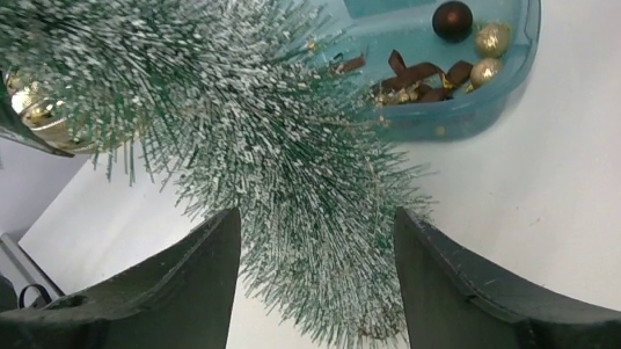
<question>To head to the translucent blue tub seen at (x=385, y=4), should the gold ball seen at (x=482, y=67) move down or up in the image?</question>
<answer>Up</answer>
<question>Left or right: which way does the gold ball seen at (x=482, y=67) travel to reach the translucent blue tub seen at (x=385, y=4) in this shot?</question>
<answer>Left</answer>
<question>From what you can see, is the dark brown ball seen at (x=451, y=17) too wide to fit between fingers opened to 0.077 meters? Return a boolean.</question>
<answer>False</answer>
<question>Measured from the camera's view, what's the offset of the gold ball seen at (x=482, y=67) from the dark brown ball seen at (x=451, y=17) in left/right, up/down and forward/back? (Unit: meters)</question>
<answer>Right: 0.02 meters / down: 0.07 meters / back: 0.06 meters</answer>
